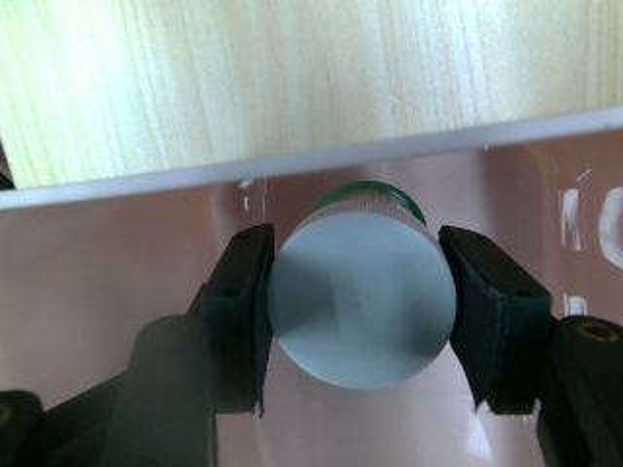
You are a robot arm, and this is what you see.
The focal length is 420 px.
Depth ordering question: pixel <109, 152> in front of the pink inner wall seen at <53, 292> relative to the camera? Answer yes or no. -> No
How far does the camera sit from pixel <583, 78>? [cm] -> Approx. 15.8 centimeters
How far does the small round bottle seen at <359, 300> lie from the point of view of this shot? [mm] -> Approx. 82 millimeters
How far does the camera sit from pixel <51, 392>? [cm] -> Approx. 9.3 centimeters
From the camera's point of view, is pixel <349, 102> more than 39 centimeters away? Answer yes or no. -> No
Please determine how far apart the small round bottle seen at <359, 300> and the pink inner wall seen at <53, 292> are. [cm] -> Approx. 7.5 centimeters
